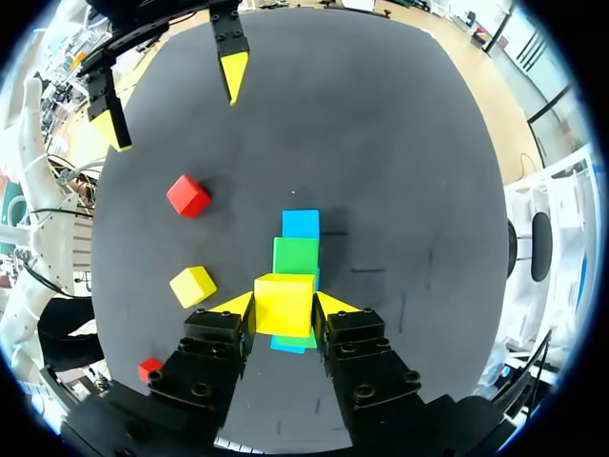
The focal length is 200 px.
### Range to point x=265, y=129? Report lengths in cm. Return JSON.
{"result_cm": 21.1}

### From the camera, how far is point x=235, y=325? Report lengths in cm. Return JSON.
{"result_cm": 7.1}

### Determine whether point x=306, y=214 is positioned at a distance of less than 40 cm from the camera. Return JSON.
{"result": true}

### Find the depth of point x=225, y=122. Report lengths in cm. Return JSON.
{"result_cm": 21.7}

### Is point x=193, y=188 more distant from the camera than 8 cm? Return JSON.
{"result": true}

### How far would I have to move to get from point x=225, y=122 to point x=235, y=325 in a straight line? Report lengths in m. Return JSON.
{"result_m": 0.227}

